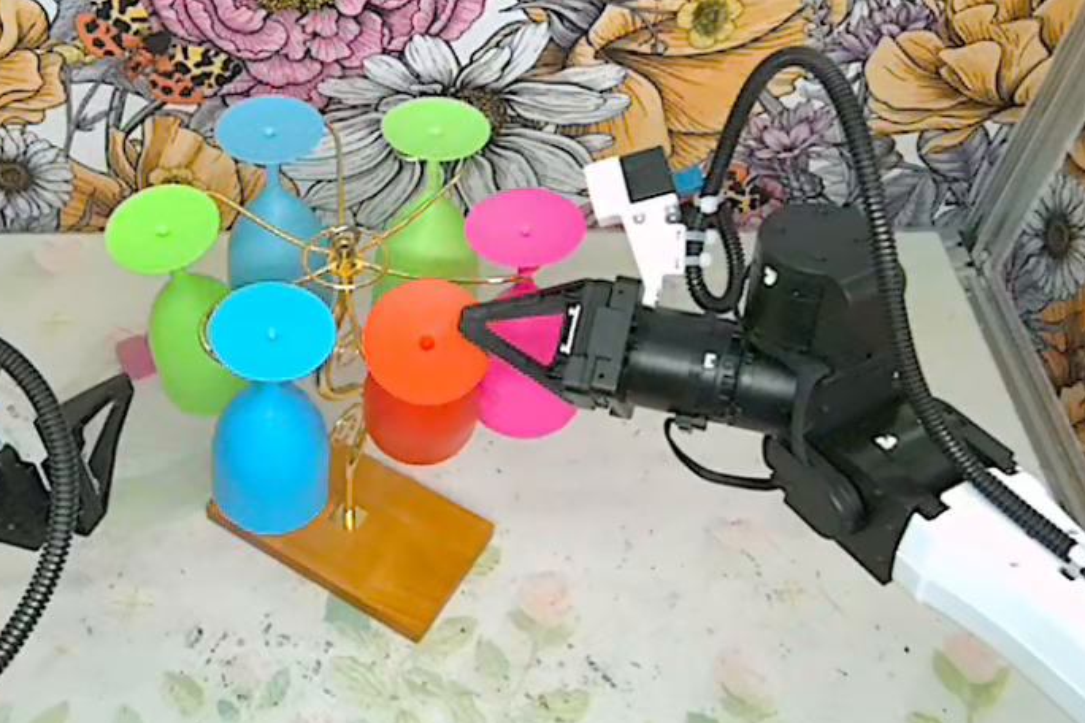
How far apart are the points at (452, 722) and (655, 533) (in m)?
0.25
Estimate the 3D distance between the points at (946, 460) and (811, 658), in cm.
46.1
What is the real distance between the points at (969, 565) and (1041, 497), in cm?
4.6
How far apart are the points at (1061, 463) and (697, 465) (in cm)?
67.3
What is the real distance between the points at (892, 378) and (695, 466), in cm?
10.7
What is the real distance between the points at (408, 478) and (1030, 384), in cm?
64.3
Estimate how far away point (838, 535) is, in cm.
57.1
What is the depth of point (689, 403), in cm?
64.0
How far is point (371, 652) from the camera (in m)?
0.95
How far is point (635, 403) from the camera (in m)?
0.67
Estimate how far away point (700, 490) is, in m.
0.64
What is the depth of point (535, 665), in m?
0.95
